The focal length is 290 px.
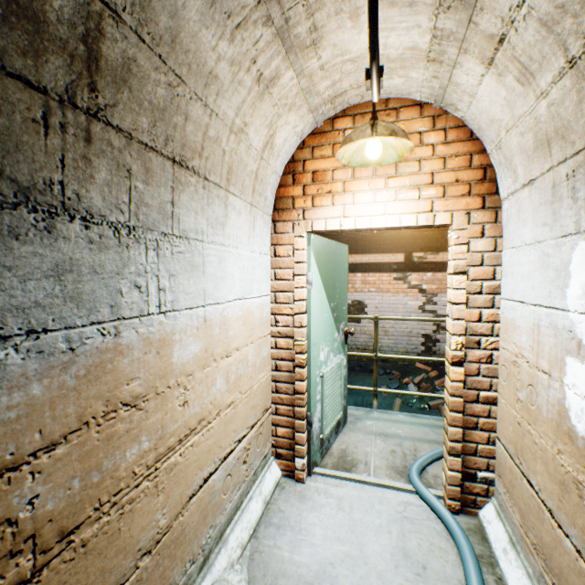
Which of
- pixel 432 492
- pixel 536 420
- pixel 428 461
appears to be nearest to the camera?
pixel 536 420

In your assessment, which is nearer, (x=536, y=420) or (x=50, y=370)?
(x=50, y=370)

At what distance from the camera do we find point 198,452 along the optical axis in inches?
60.7

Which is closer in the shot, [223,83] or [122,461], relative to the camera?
[122,461]

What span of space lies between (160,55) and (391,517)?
9.82 feet

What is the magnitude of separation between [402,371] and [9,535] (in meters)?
6.89

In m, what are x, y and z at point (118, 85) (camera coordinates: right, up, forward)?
(-0.59, 0.71, 1.00)

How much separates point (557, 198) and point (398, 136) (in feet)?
2.75

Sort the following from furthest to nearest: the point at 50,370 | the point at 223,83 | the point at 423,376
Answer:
the point at 423,376 > the point at 223,83 > the point at 50,370

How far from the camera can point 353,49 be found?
170 centimetres

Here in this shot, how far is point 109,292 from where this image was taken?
3.35 ft

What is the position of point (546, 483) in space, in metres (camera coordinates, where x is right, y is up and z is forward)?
(1.26, -0.95, 1.45)

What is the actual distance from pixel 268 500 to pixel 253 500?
0.56 feet

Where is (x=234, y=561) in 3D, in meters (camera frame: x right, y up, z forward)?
(-0.35, -1.62, 1.76)

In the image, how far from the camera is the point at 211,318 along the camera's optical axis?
164 cm

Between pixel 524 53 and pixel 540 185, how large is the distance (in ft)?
1.98

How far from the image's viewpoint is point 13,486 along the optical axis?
0.76 metres

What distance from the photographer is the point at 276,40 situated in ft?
4.81

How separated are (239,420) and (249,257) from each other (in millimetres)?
1126

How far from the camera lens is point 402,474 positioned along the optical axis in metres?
2.60

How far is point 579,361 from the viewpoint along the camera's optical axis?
1213 mm

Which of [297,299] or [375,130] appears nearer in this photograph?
[375,130]

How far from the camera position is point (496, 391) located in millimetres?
2061
